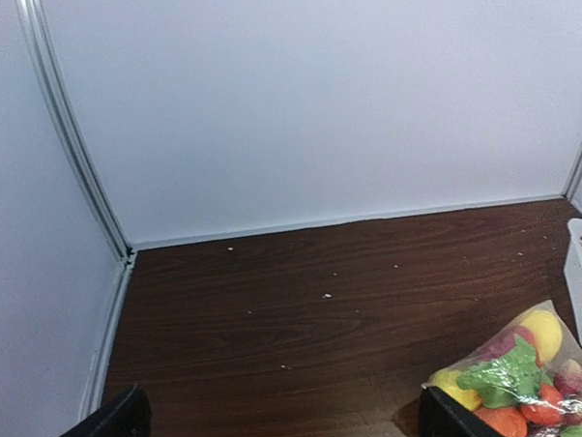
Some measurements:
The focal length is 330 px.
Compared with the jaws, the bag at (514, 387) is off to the right.
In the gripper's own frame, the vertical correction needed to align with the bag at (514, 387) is 14.1 cm down.
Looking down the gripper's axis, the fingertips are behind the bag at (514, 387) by 9.8 cm.
